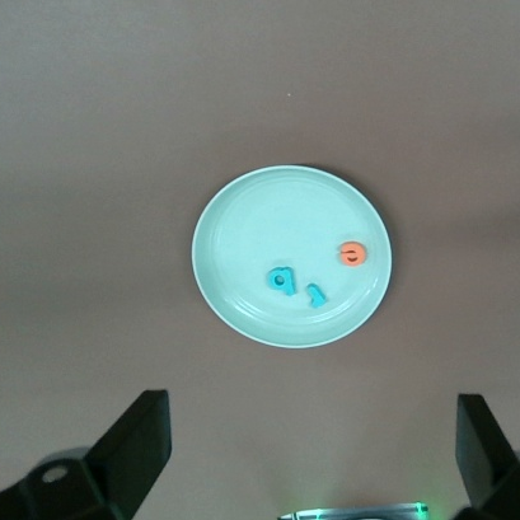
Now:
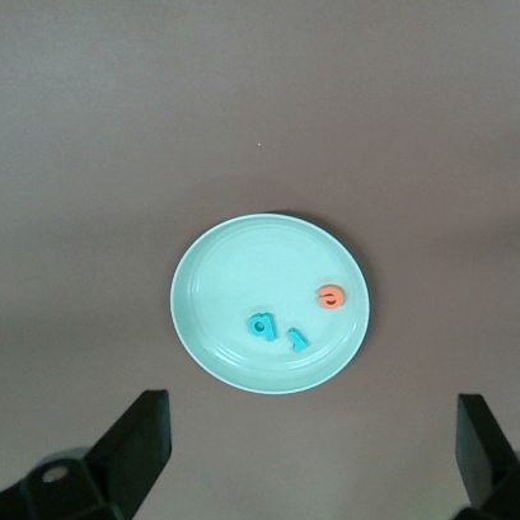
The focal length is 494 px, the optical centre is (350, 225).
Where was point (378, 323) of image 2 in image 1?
[397, 284]
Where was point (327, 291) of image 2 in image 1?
[349, 248]
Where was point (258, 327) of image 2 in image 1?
[278, 281]
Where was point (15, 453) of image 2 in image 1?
[30, 396]
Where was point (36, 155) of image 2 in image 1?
[58, 96]
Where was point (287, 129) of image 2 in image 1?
[319, 79]
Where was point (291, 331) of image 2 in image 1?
[311, 286]
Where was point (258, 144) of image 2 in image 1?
[288, 94]
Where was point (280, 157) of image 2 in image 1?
[309, 108]
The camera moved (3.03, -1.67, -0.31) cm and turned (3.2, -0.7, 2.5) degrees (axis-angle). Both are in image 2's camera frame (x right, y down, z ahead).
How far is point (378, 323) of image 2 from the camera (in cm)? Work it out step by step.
In image 1: (397, 284)
Lens distortion: small
Without the rotation = (397, 284) rotated by (-3.2, 0.7, -2.5) degrees = (407, 310)
Parallax in x = 407 - 378 = 29 px
Pixels from centre = 407 - 350 = 57 px
Depth = (focal length * move right - pixels from centre * move ahead) / parallax = (494 * 3.03 - 57 * (-0.31)) / 29 = (1496.82 - (-17.67)) / 29 = 1514.49 / 29 = 52.2 cm
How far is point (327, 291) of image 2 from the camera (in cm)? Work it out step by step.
In image 1: (349, 248)
Lens distortion: small
Without the rotation = (349, 248) rotated by (-3.2, 0.7, -2.5) degrees = (357, 276)
Parallax in x = 357 - 327 = 30 px
Pixels from centre = 357 - 350 = 7 px
Depth = (focal length * move right - pixels from centre * move ahead) / parallax = (494 * 3.03 - 7 * (-0.31)) / 30 = (1496.82 - (-2.17)) / 30 = 1498.99 / 30 = 50.0 cm
